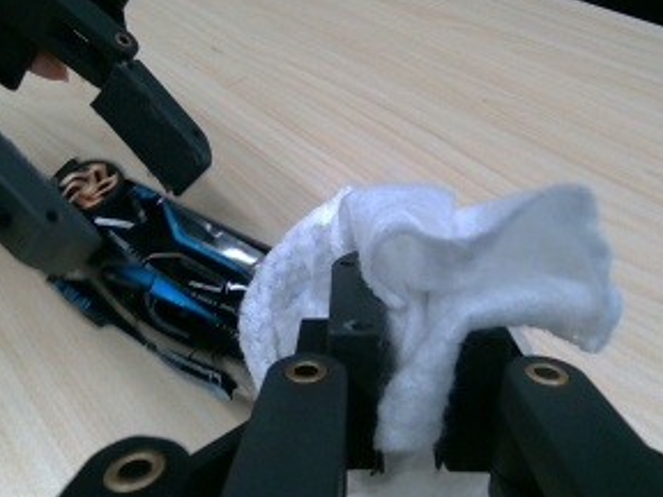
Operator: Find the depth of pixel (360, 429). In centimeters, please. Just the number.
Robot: 7.7
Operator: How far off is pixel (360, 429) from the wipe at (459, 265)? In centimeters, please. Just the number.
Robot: 3.1
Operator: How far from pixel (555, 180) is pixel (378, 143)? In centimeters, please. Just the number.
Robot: 9.2
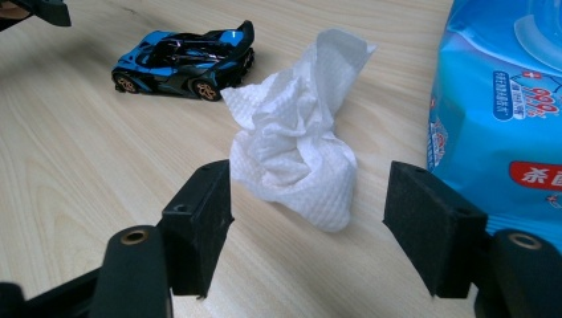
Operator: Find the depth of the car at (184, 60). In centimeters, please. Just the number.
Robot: 24.1
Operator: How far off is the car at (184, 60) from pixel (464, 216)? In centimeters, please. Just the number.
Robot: 23.5
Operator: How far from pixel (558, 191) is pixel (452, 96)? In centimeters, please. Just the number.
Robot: 5.2
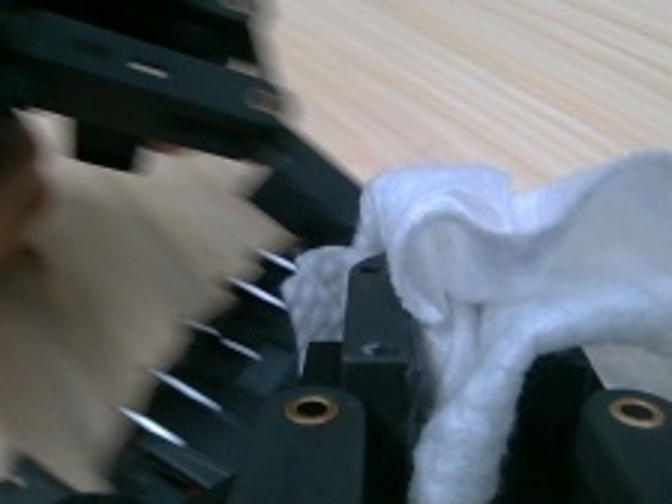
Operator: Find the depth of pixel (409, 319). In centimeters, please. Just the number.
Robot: 8.1
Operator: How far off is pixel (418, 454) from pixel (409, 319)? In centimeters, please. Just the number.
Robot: 1.6
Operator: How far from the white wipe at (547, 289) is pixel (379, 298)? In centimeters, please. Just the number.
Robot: 2.2
